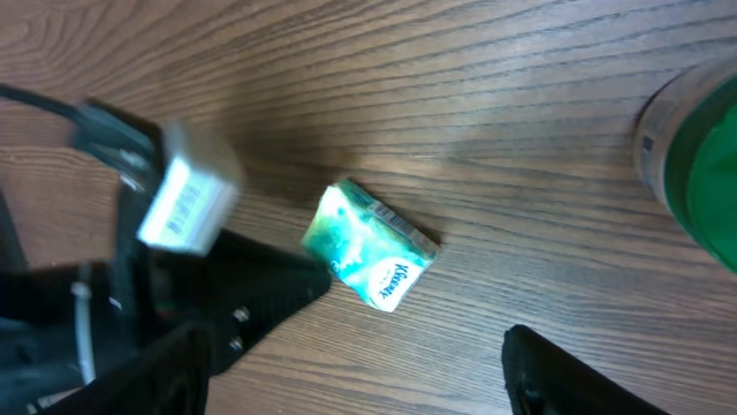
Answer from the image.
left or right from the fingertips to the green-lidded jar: Right.
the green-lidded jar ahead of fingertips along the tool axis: 4.0 cm.
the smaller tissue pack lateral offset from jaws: 0.6 cm to the right.
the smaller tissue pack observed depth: 21.8 cm.
